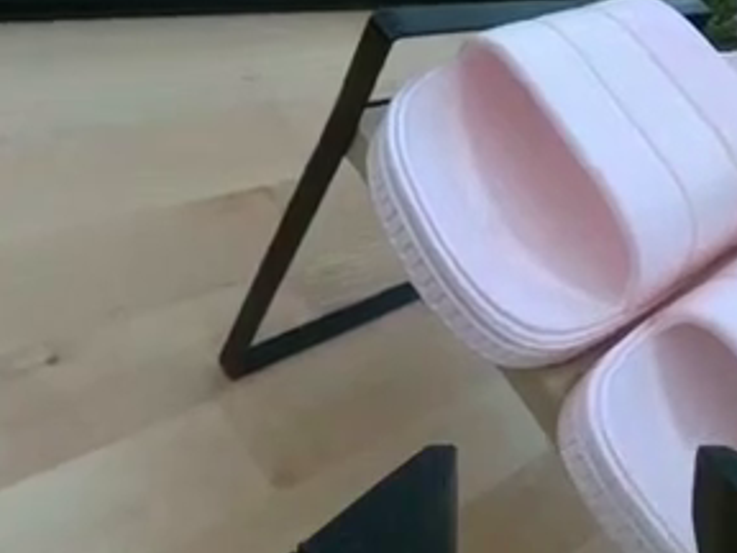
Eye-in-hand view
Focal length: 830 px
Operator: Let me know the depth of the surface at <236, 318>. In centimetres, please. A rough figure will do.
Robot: around 38 centimetres
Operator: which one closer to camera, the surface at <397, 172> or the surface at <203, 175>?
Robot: the surface at <397, 172>
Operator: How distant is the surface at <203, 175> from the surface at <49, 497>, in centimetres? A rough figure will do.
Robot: around 18 centimetres
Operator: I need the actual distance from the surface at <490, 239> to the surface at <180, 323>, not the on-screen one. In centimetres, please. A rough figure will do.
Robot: around 18 centimetres
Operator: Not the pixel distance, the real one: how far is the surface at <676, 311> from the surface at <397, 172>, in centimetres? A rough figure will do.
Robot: around 9 centimetres
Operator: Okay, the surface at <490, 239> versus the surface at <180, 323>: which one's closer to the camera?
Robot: the surface at <490, 239>
